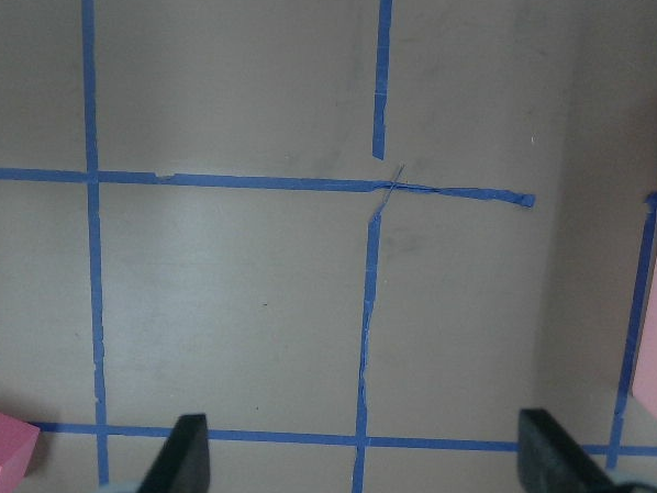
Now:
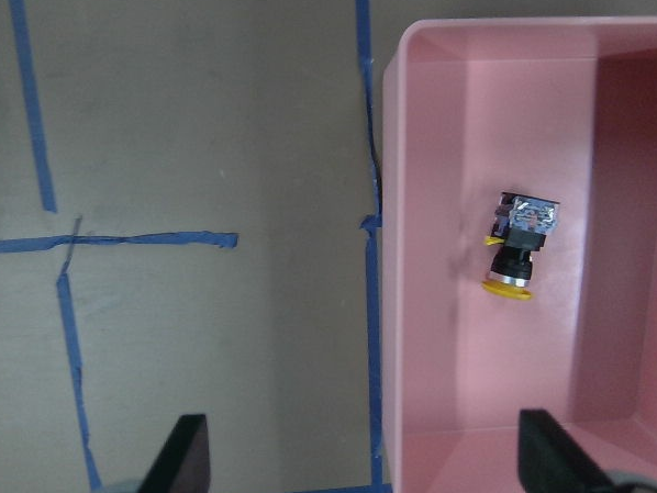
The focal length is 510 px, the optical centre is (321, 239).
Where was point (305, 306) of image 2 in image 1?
[582, 268]
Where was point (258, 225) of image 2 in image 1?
[555, 189]
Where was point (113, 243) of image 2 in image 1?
[425, 192]
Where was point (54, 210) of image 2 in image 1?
[381, 157]
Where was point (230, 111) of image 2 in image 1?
[550, 86]
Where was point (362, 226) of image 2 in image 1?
[645, 201]
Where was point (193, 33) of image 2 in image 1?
[532, 16]
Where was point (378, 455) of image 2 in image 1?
[621, 417]
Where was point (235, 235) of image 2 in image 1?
[533, 197]
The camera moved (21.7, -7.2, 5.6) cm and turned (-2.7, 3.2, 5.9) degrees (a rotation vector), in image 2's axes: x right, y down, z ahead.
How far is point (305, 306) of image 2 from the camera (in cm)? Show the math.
Match in image 1: (582, 268)
Lens distortion: small
Corrected for the turn = (582, 268) rotated by (2.7, -3.2, -5.9) degrees = (547, 219)
Parallax in x = 547 - 305 = 242 px
Pixels from centre = 547 - 321 = 226 px
Depth = (focal length * move right - pixels from centre * move ahead) / parallax = (510 * 21.7 - 226 * 5.6) / 242 = (11067 - 1265.6) / 242 = 9801.4 / 242 = 40.5 cm
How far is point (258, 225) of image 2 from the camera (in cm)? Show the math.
Match in image 1: (555, 189)
Lens distortion: small
Corrected for the turn = (555, 189) rotated by (2.7, -3.2, -5.9) degrees = (515, 144)
Parallax in x = 515 - 258 = 257 px
Pixels from centre = 515 - 321 = 194 px
Depth = (focal length * move right - pixels from centre * move ahead) / parallax = (510 * 21.7 - 194 * 5.6) / 257 = (11067 - 1086.4) / 257 = 9980.6 / 257 = 38.8 cm
